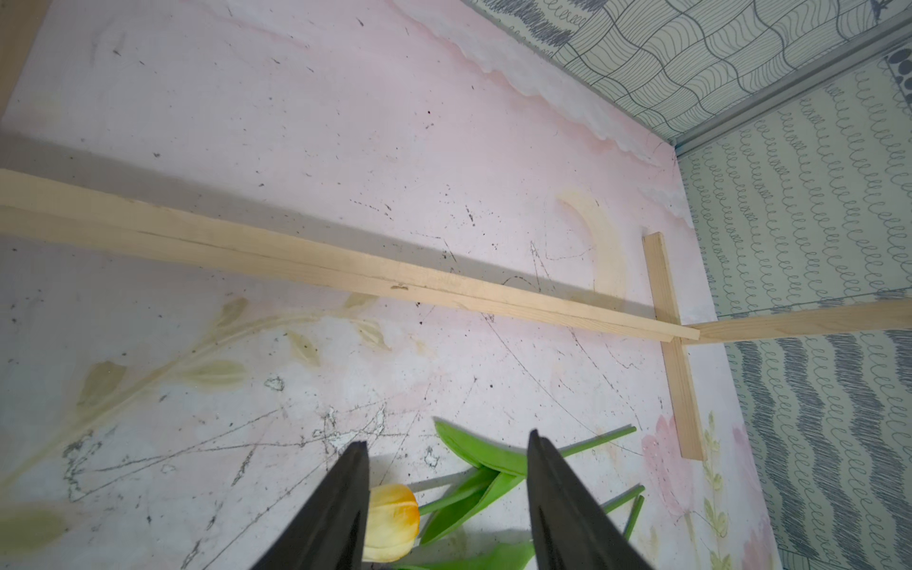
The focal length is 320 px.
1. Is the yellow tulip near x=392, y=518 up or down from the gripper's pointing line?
down
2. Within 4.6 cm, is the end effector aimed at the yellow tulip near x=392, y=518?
nope
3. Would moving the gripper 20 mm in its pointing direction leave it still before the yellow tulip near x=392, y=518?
yep
